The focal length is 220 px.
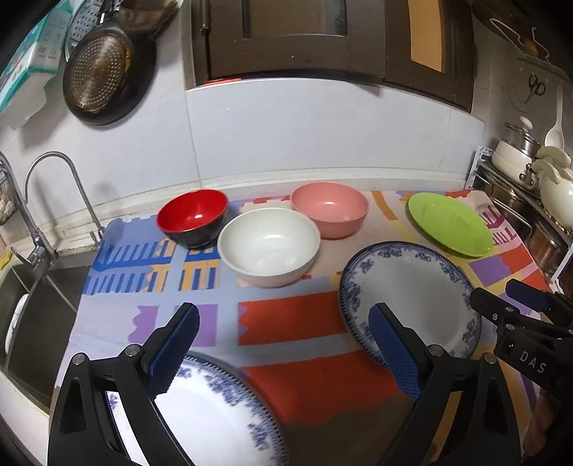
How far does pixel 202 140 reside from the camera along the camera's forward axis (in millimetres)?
342

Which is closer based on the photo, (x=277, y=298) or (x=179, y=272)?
(x=277, y=298)

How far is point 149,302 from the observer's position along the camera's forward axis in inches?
9.88

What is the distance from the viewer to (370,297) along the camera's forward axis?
0.247 metres

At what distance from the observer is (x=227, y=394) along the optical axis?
0.162 metres

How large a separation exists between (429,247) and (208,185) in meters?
0.422

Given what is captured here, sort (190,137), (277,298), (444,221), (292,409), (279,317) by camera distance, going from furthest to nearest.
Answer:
(444,221) > (190,137) > (277,298) > (279,317) > (292,409)

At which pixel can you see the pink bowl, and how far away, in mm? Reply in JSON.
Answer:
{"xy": [330, 210], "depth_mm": 373}

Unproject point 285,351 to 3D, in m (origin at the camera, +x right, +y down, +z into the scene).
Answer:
(0.002, 0.111, 0.206)

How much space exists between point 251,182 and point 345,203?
180 millimetres

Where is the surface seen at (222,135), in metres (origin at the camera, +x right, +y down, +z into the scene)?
(-0.108, -0.190, 0.343)

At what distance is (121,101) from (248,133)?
245 millimetres

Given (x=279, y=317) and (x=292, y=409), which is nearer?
(x=292, y=409)

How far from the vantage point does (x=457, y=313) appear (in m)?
0.213

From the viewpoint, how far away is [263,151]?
1.236 feet

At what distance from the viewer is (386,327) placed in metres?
0.086

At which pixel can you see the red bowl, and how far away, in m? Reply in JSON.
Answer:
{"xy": [193, 217], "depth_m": 0.351}

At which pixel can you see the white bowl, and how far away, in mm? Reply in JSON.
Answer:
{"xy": [269, 247], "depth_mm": 315}

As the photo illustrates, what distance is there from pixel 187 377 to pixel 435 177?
62.7cm

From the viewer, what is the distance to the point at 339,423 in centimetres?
14.5
